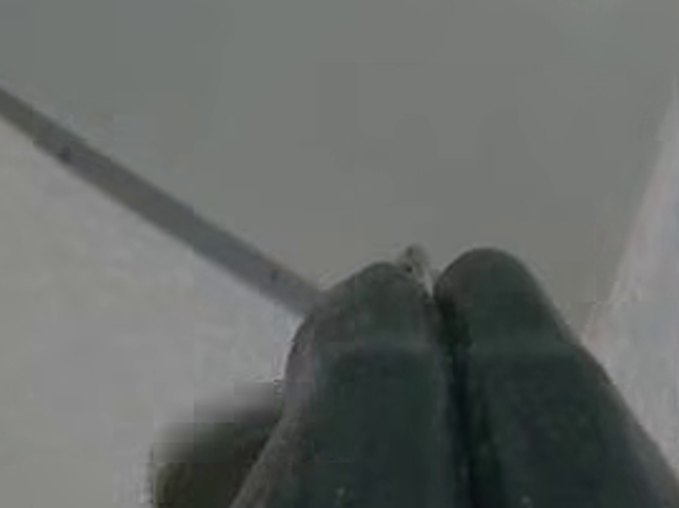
* **larger camera distance the spot at pixel (99,207) or the spot at pixel (413,431):** spot at pixel (99,207)
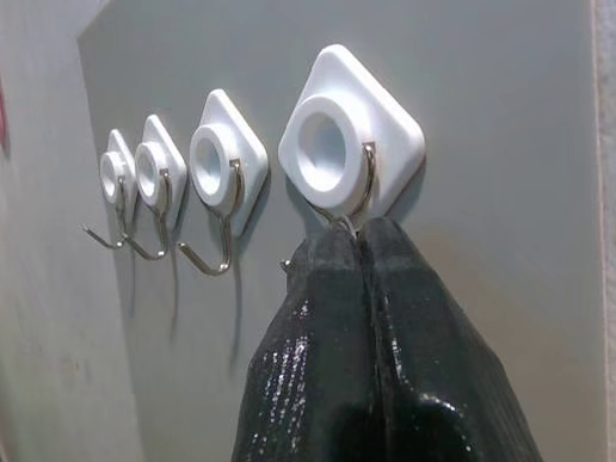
* **larger camera distance the spot at pixel (203,365) or the spot at pixel (226,17):** spot at pixel (203,365)
